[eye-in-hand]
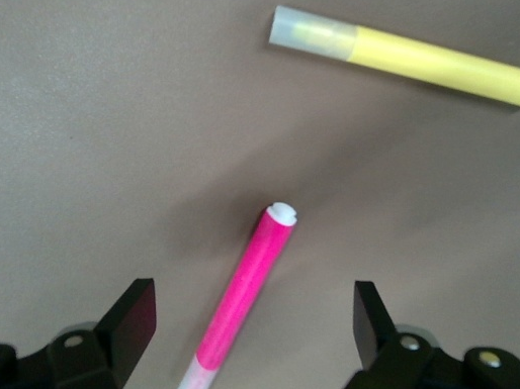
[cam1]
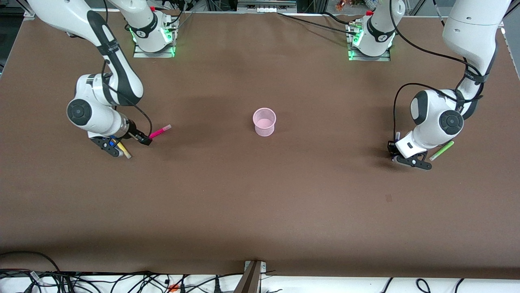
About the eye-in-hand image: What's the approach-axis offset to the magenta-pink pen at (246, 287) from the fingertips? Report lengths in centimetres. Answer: The forward offset of the magenta-pink pen at (246, 287) from the gripper's fingertips along the tool axis is 3.2 cm.
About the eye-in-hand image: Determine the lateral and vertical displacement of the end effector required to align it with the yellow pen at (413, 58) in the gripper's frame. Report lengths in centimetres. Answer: Centering the claw on the yellow pen at (413, 58) means moving it 6.7 cm to the right and 9.9 cm up.
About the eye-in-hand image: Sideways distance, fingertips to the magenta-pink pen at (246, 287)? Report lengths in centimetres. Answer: In the left-right direction, the magenta-pink pen at (246, 287) is displaced from the claw by 0.8 cm to the left.
